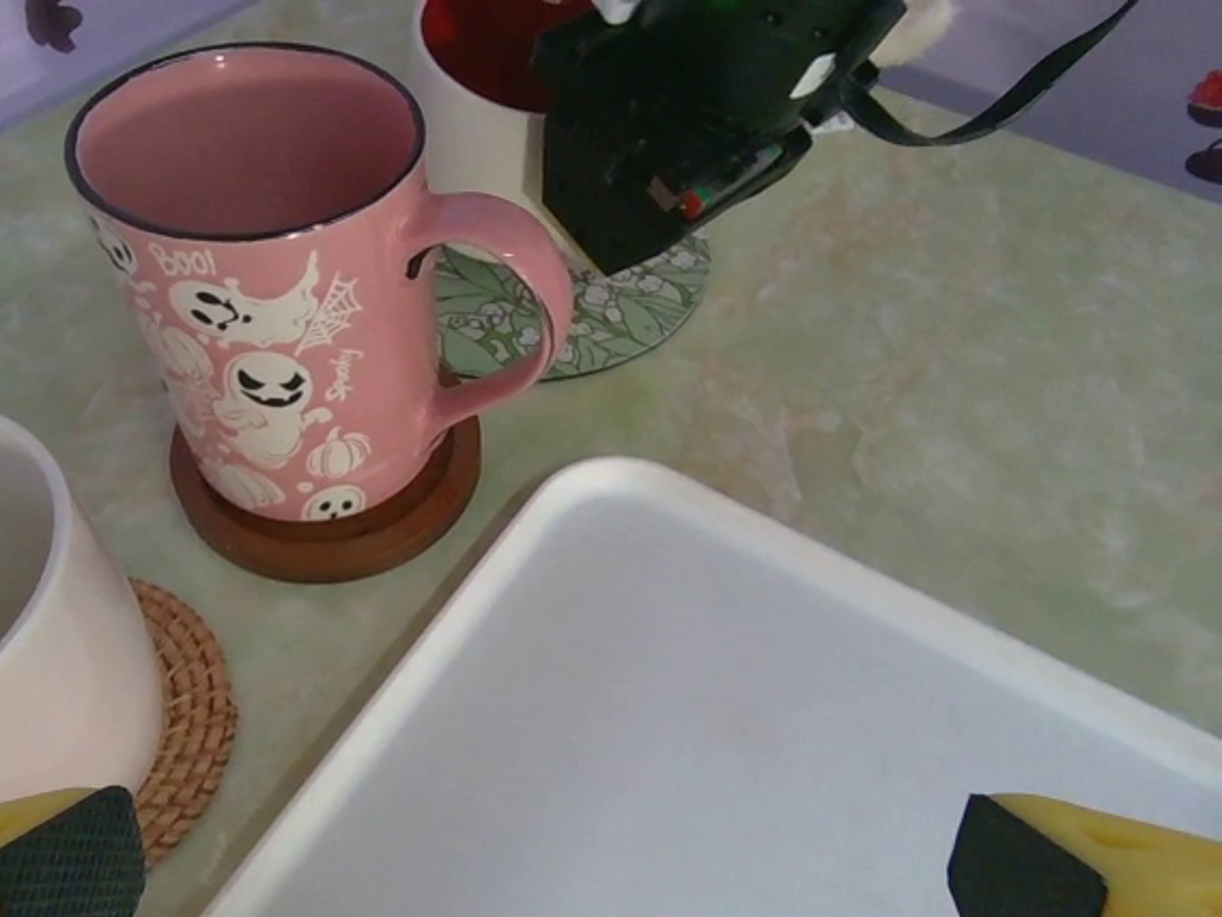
Roughly how long would you say the cup located at x=248, y=177 is in millimetres? Roughly is fine. Number only. 131
The smooth white tray located at x=650, y=795 to the coaster located at x=177, y=791, how far in millimetres? Roughly is fine. Number only. 134
teleop here, will the cup located at x=248, y=177 fit between the pads at 200 millimetres open? (yes/no) yes
Guess how far the coaster located at x=177, y=791 is from the lens. In millimetres, please. Roughly is fine. Number only. 235
distance camera the cup located at x=248, y=177
In millimetres, please. Roughly is fine. Number only. 249
